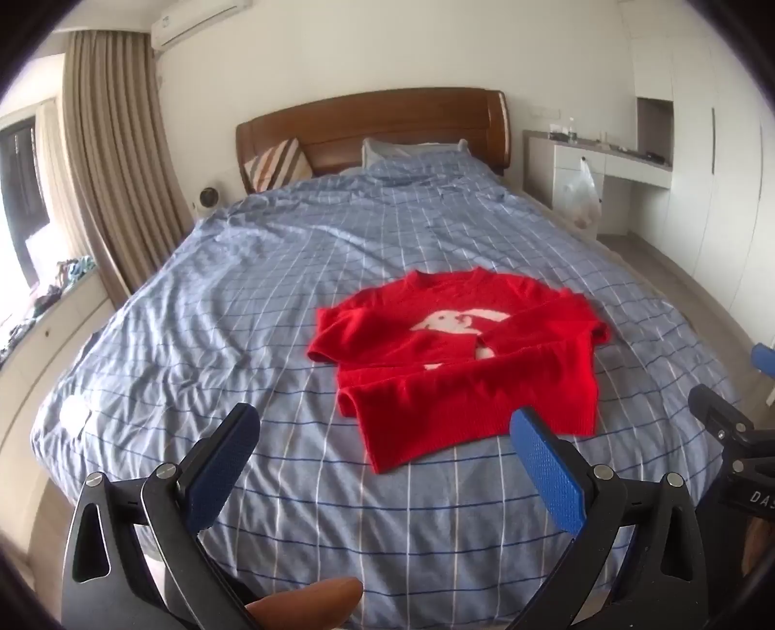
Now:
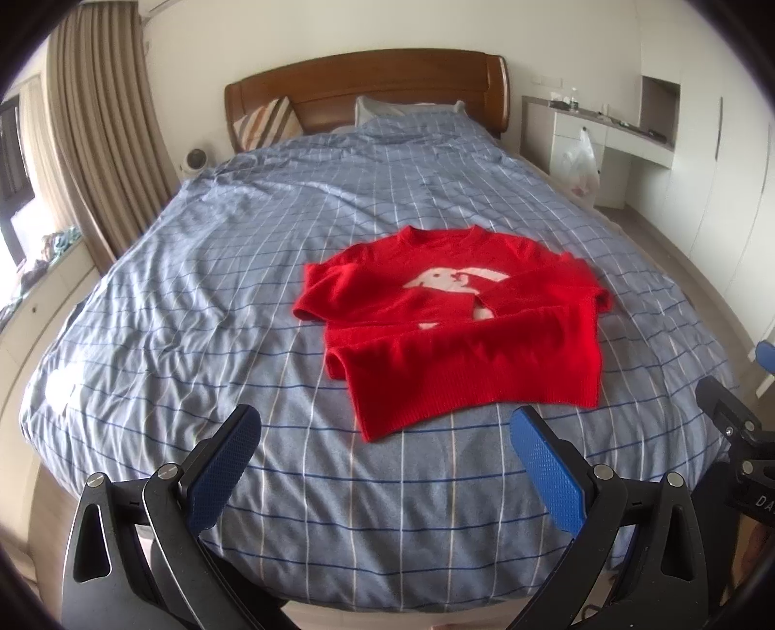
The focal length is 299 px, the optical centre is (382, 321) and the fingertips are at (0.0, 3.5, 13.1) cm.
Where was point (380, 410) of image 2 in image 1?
[388, 444]
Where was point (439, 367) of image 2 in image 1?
[443, 404]
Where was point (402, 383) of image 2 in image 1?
[409, 420]
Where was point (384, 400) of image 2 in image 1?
[392, 435]
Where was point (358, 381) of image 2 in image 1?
[368, 418]
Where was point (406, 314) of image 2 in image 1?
[413, 355]
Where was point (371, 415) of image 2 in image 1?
[380, 449]
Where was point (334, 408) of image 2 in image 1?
[346, 442]
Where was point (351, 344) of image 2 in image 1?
[361, 385]
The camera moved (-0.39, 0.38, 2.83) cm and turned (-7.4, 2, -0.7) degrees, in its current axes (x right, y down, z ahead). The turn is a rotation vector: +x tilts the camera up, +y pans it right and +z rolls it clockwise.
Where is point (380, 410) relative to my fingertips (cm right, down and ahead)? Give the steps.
In image 1: (388, 444)
Lens distortion: small
Corrected for the turn = (388, 444) rotated by (7.4, -2, 0.7) degrees = (376, 401)
Disparity in y = 401 - 410 = -9 px, too small to triangulate
Depth ~ 28.4 cm
Right of the camera ~ -0.2 cm
Down from the camera ~ 8.7 cm
From the fingertips = (right, down, depth) - fingertips = (-0.2, 8.7, 28.4) - (0.0, 3.5, 13.1) = (-0.2, 5.2, 15.3) cm
Would the fingertips close on that exact spot? no
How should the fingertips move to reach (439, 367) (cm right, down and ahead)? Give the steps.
In image 1: (443, 404)
Lens distortion: small
Corrected for the turn = (443, 404) rotated by (7.4, -2, 0.7) degrees = (430, 364)
Disparity in x = 430 - 439 = -9 px, too small to triangulate
Depth ~ 31.4 cm
Right of the camera ~ 6.0 cm
Down from the camera ~ 5.0 cm
From the fingertips = (right, down, depth) - fingertips = (6.0, 5.0, 31.4) - (0.0, 3.5, 13.1) = (6.0, 1.5, 18.3) cm
Would the fingertips close on that exact spot? no
